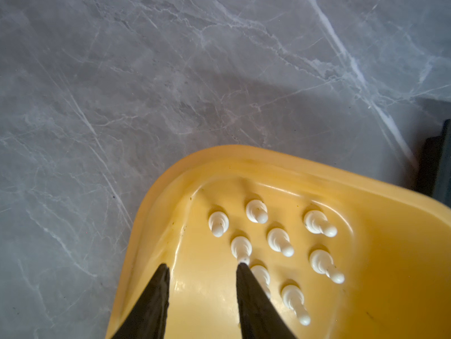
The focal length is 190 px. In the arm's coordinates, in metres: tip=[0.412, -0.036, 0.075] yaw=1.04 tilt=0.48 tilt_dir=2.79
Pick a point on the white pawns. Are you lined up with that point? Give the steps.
White pawns: at (242, 248)
Where the gripper would land: (207, 236)
Offset right in the picture ≈ 0.026 m
Offset up in the picture ≈ -0.005 m
Picture right, in the arm's axes = (cos(yaw), sin(yaw)) = (cos(1.04), sin(1.04)) = (0.506, 0.862)
Picture up, in the arm's axes = (-sin(yaw), cos(yaw)) = (-0.862, 0.506)
Move = offset right · picture right + offset up · picture up = 0.026 · (0.506, 0.862) + (-0.005) · (-0.862, 0.506) = (0.017, 0.020) m
Target = tip + move = (0.412, -0.036) + (0.017, 0.020) = (0.429, -0.016) m
Distance to move = √(0.017² + 0.020²) = 0.026 m
Lined up (within 0.02 m)? 0.026 ≥ 0.02, so no
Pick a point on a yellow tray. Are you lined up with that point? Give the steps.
Yellow tray: at (320, 171)
Where the gripper would land: (207, 236)
Offset right in the picture ≈ 0.052 m
Offset up in the picture ≈ 0.049 m
Picture right, in the arm's axes = (cos(yaw), sin(yaw)) = (cos(1.04), sin(1.04)) = (0.506, 0.862)
Picture up, in the arm's axes = (-sin(yaw), cos(yaw)) = (-0.862, 0.506)
Move = offset right · picture right + offset up · picture up = 0.052 · (0.506, 0.862) + 0.049 · (-0.862, 0.506) = (-0.016, 0.070) m
Target = tip + move = (0.412, -0.036) + (-0.016, 0.070) = (0.396, 0.034) m
Distance to move = √((-0.016)² + 0.070²) = 0.072 m
Lined up (within 0.02 m)? 0.072 ≥ 0.02, so no
